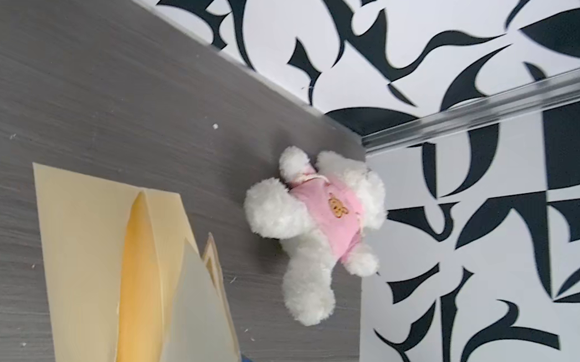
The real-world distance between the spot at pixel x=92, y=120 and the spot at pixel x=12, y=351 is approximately 0.246 m.
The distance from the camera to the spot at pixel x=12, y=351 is 0.305 m.
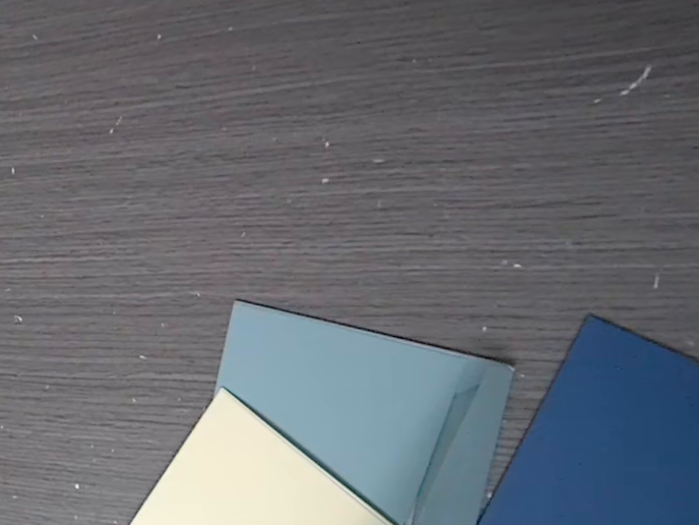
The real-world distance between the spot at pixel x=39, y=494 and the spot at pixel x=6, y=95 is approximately 0.191 m.
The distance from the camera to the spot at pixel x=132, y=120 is 0.313 m.
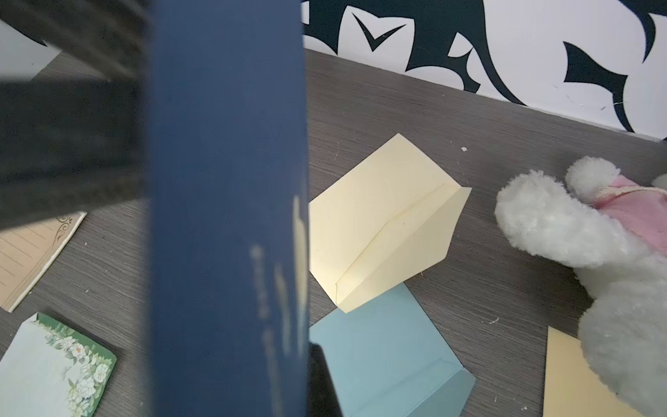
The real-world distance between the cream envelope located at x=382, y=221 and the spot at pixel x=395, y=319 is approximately 0.105 m.
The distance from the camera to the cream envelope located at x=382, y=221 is 0.368 m.
